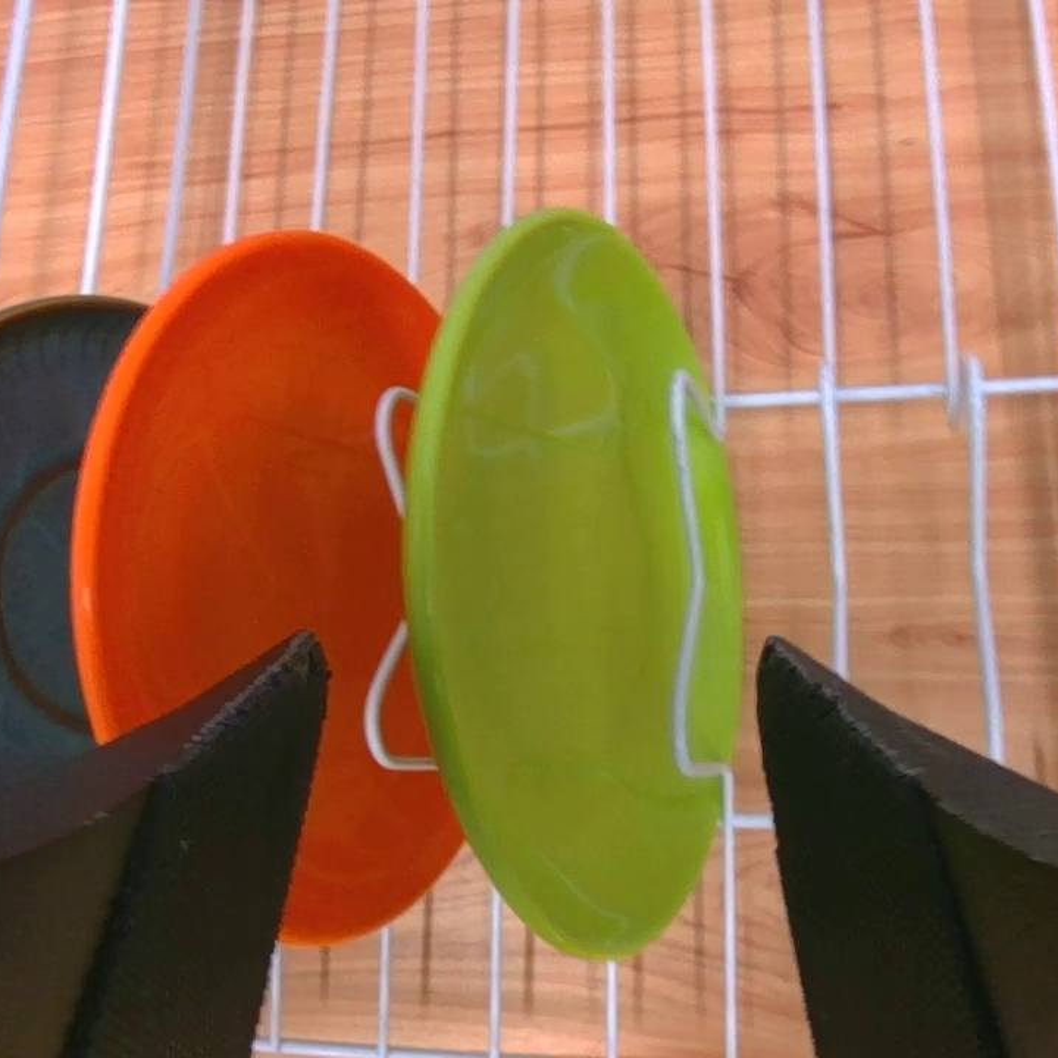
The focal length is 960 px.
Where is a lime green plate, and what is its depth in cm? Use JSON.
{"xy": [547, 523], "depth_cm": 17.3}
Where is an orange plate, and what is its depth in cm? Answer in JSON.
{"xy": [232, 512], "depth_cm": 17.6}
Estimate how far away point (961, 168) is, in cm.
28.4
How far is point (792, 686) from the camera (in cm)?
12.7
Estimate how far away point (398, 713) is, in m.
0.205
